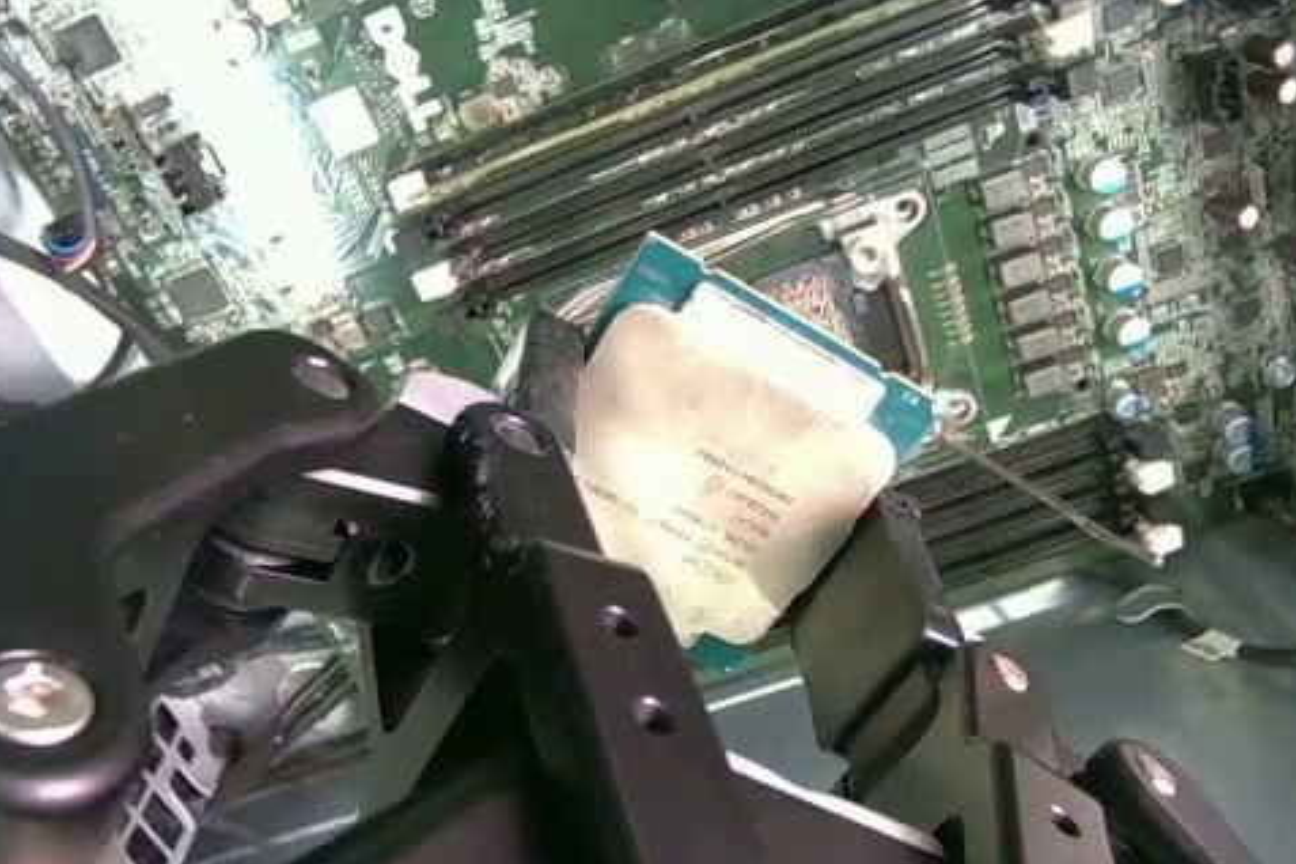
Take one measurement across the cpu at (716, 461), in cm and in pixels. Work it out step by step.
True size ≈ 4.2 cm
Edge pixels: (580, 381), (844, 537)
Size in pixels = √((844 - 580)² + (537 - 381)²) = 307 px
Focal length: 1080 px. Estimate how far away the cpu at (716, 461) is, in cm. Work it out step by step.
Distance from the camera = focal length × true size / size in pixels = 1080 × 4.2 / 307 = 14.8 cm
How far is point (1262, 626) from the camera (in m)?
0.271
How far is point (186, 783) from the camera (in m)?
0.335
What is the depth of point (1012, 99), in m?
0.245
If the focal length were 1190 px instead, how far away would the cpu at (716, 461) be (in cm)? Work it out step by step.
Distance from the camera = focal length × true size / size in pixels = 1190 × 4.2 / 307 = 16.3 cm
